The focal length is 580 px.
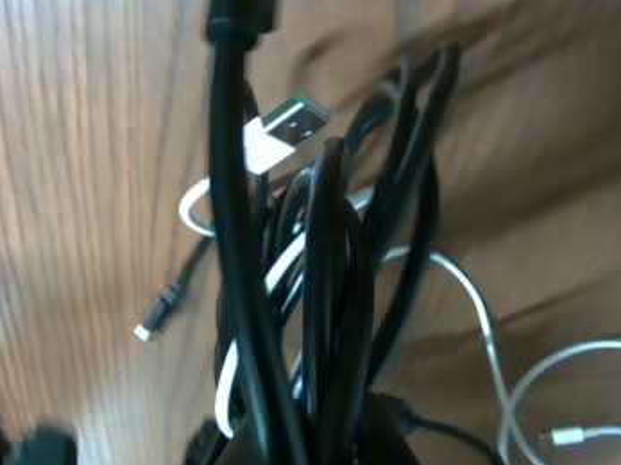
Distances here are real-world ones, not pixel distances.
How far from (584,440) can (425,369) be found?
0.116 m

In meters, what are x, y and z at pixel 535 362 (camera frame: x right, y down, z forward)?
(0.117, 0.067, 0.300)

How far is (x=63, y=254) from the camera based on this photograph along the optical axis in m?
0.277

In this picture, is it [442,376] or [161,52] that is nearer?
[161,52]

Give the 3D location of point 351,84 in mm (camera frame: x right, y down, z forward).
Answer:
(15, -54, 211)

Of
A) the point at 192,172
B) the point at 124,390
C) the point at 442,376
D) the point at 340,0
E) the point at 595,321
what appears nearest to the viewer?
the point at 340,0

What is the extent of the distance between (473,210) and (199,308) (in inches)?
5.60

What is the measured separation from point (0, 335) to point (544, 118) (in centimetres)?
29.5

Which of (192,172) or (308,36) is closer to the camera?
(308,36)

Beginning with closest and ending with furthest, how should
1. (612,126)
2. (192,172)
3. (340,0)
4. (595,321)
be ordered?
(340,0)
(612,126)
(192,172)
(595,321)

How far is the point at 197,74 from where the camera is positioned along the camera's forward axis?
0.213 m

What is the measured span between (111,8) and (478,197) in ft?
0.512

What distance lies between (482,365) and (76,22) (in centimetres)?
24.6

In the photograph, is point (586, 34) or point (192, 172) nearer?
point (586, 34)

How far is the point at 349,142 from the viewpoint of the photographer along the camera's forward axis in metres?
0.219

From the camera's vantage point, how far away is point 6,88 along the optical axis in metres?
0.223

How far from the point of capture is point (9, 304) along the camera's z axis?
0.994 feet

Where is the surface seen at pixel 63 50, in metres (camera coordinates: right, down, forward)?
(-0.090, -0.066, 0.211)

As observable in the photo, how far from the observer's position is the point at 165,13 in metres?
0.199

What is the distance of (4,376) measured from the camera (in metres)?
0.344

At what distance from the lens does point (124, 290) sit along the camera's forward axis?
0.289 m

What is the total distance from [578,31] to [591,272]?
115 millimetres

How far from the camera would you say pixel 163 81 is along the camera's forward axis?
0.216 m
